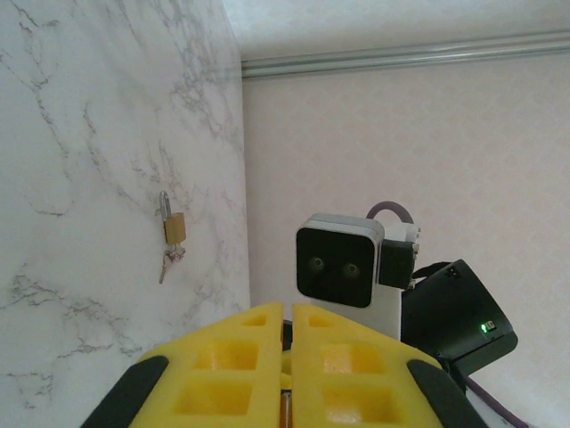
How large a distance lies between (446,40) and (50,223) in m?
0.82

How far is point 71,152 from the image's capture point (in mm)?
186

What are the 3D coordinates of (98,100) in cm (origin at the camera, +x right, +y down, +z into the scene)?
(-11.5, -6.9, 21.4)

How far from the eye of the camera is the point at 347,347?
7.0 centimetres

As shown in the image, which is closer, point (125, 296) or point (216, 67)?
point (125, 296)

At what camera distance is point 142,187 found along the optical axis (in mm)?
267

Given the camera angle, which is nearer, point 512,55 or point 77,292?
point 77,292

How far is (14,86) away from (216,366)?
6.19 inches

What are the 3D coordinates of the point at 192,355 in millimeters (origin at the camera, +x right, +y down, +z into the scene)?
(-17, 26, 64)

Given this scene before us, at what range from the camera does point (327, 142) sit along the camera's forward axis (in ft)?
2.52

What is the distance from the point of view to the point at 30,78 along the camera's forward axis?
16.1cm

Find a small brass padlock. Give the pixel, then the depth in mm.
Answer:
(175, 227), 306 mm

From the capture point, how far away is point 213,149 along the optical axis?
0.48 m

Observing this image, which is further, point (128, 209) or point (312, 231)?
point (128, 209)

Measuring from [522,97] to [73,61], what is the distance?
85.7 cm

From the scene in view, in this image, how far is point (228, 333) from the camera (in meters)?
0.07

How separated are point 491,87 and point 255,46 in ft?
1.70

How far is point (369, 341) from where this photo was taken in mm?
70
